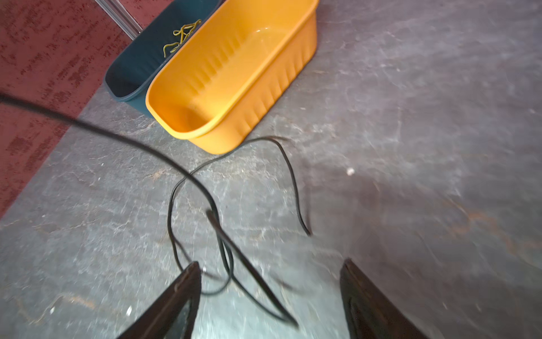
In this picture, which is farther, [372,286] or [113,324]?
[113,324]

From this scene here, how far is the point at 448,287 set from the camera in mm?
136

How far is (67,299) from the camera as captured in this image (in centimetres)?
25.7

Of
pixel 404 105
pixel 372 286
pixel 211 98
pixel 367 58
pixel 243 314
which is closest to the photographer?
pixel 372 286

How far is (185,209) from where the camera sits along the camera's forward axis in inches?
9.76

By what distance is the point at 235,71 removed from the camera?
321 mm

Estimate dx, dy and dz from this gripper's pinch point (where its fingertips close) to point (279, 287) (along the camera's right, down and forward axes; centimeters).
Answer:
(1.2, 5.4, 8.0)

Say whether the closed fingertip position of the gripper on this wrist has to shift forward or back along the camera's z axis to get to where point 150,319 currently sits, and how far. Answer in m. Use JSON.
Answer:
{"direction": "back", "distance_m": 0.032}

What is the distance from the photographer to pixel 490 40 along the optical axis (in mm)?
195

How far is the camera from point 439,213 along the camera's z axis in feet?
0.507

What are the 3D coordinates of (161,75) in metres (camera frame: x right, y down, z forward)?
(-0.155, -0.122, 0.280)

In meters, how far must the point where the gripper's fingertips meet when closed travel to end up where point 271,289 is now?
0.100

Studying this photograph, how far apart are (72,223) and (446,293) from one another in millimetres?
492

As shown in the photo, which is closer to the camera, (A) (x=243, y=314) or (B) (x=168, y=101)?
(A) (x=243, y=314)

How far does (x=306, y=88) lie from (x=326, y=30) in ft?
0.344

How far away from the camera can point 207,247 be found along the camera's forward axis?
0.706 feet

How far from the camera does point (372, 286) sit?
2.97 inches

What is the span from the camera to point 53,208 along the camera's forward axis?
0.359 meters

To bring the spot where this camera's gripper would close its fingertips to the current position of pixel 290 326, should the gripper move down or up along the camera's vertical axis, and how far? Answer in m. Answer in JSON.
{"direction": "down", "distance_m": 0.077}

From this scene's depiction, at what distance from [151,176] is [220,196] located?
0.138 meters

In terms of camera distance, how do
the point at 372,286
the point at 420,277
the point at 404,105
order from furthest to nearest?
the point at 404,105 > the point at 420,277 > the point at 372,286

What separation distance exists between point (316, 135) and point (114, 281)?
0.305m

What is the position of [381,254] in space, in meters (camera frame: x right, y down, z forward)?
(0.094, 0.069, 0.158)

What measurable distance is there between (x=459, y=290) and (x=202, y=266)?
0.221m

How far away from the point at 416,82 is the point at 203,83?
29.8cm

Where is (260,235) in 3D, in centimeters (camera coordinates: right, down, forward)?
(-0.7, 7.0, 19.9)

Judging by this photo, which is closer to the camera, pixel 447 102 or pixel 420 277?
pixel 420 277
